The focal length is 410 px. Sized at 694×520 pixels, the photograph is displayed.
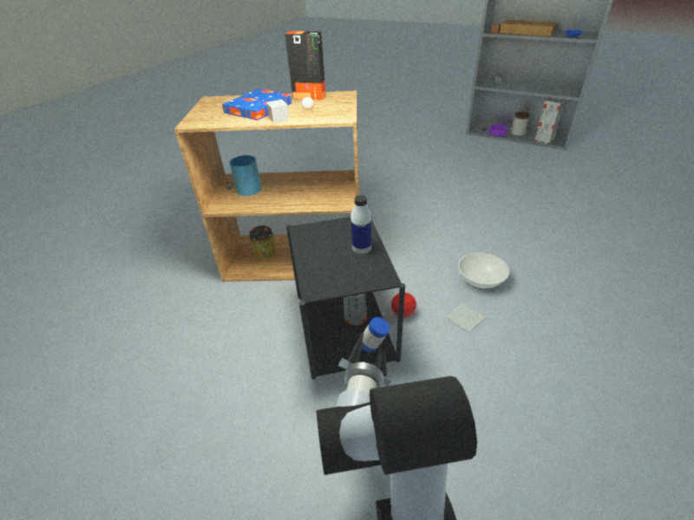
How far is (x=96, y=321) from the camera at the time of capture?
4.259 ft

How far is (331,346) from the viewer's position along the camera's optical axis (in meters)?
1.176

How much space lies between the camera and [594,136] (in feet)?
7.226

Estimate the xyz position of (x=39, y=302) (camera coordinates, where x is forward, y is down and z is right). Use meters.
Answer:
(1.378, 0.143, -1.025)

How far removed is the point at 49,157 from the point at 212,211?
5.493 ft

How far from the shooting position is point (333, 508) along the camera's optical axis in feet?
2.806

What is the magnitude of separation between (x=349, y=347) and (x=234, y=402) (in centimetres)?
33.6

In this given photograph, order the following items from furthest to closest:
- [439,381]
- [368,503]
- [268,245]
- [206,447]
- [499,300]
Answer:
[268,245] > [499,300] > [206,447] > [368,503] > [439,381]

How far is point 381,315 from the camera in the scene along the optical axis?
1.259m

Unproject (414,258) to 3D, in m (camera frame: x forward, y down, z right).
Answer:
(1.473, -0.005, 0.240)

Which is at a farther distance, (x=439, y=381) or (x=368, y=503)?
(x=368, y=503)

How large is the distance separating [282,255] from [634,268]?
3.958 feet

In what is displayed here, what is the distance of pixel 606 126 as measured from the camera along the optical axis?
2.301 meters

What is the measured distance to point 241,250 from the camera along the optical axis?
5.046 ft

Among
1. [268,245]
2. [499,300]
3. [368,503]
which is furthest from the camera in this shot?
[268,245]

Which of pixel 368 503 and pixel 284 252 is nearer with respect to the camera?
pixel 368 503

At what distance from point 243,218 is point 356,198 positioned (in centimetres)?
87.1

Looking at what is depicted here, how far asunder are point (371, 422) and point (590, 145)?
2.117m

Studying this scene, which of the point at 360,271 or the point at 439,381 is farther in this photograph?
the point at 360,271

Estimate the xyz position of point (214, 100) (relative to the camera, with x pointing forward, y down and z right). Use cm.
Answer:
(124.7, -48.0, -39.9)

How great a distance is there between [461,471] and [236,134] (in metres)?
2.144

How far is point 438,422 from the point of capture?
0.512m

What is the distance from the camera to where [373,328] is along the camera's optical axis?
0.891 m
